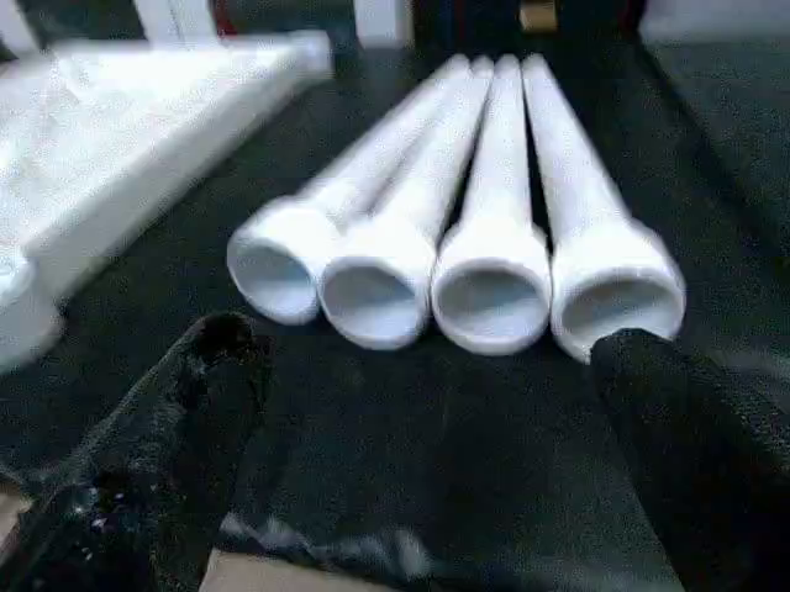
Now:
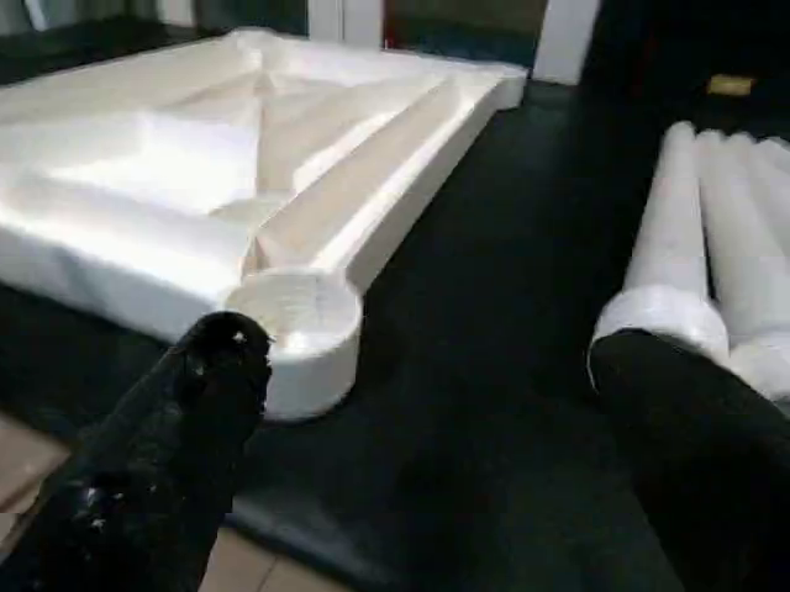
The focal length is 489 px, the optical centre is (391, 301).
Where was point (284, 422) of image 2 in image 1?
out of view
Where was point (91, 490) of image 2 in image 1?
on the gripper
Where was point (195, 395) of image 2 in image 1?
on the gripper
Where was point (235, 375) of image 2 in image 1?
on the gripper
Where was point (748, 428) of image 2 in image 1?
on the gripper
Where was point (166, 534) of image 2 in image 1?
on the gripper
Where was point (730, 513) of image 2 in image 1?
on the gripper
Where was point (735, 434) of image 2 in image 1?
on the gripper
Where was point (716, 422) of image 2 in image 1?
on the gripper
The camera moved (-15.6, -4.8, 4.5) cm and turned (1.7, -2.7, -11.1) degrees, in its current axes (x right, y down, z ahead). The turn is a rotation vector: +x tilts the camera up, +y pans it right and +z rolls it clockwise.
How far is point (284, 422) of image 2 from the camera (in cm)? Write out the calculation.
In image 1: out of view, so can't triangulate
Estimated depth ≈ 19.5 cm
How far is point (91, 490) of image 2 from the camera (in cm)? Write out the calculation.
In image 1: it moves with the camera, so can't triangulate
Estimated depth ≈ 5.3 cm
